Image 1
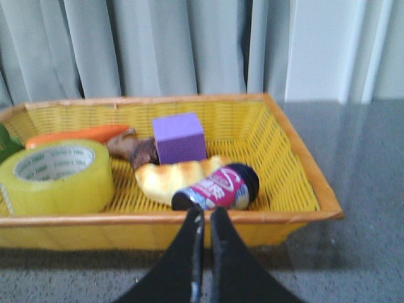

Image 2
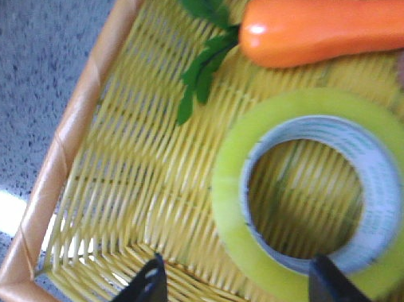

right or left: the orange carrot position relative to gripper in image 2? right
